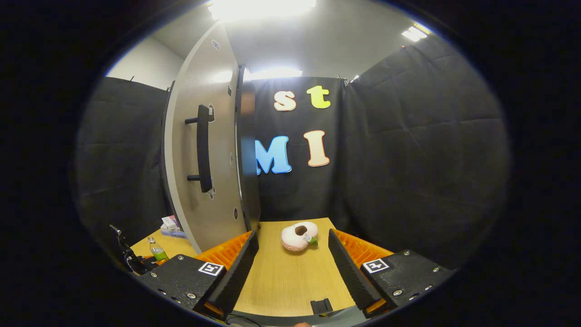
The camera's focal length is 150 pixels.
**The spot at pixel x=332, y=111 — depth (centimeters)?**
30.2 centimeters

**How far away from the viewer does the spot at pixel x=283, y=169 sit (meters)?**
0.312 meters

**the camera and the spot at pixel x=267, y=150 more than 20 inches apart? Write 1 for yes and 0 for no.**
0

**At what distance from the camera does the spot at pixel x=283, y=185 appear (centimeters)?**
31.8 centimeters

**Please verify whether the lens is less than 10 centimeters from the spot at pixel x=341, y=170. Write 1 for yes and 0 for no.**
0

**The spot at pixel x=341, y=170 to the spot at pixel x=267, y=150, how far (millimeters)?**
165 millimeters

